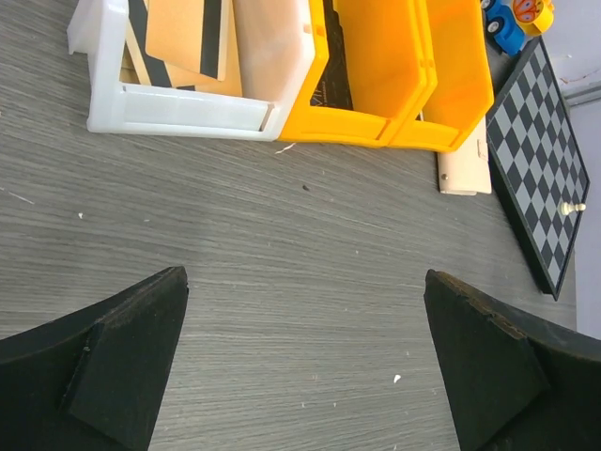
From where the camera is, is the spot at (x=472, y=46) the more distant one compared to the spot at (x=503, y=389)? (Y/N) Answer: Y
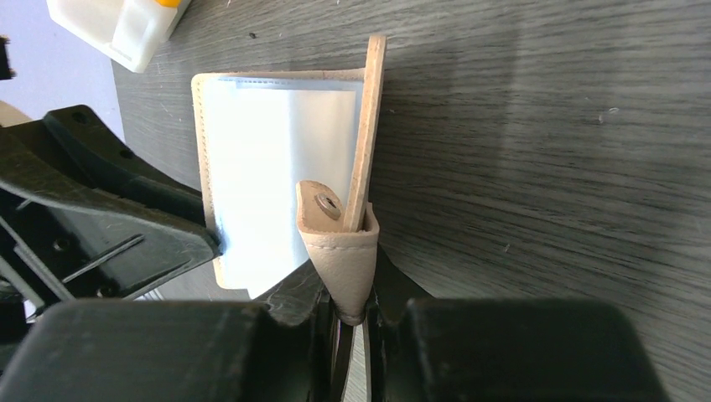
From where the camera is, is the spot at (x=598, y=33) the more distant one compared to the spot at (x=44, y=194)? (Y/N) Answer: N
